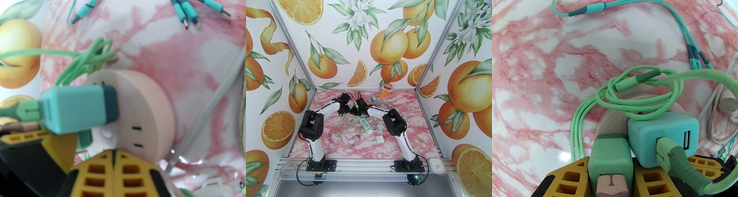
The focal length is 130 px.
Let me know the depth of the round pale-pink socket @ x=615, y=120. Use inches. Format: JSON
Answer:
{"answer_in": 4.0}
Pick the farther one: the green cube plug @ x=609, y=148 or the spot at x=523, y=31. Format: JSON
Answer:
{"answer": "spot at x=523, y=31"}
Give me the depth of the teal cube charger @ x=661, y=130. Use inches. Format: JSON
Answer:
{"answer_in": 2.5}
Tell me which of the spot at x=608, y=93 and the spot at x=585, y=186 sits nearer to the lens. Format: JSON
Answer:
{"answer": "spot at x=585, y=186"}
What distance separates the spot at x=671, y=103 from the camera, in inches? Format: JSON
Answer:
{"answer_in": 3.1}
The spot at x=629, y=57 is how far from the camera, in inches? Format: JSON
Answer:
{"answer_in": 5.1}
